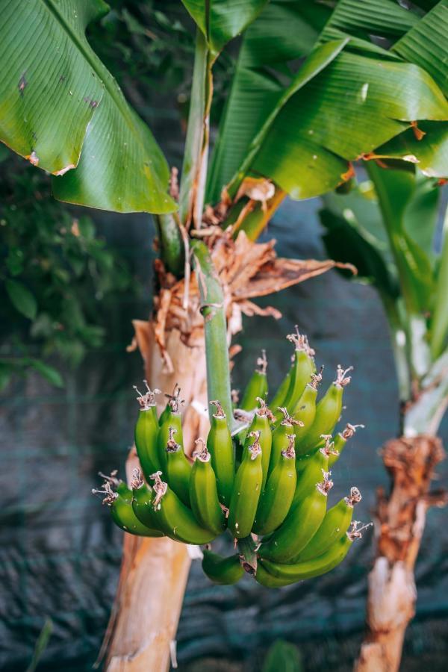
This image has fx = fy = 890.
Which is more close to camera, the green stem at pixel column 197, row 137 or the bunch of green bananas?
The bunch of green bananas
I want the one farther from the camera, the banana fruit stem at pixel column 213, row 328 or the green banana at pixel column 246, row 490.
The banana fruit stem
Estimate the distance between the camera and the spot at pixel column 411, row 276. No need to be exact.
2.1 metres
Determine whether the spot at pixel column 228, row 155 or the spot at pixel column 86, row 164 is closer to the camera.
The spot at pixel column 86, row 164
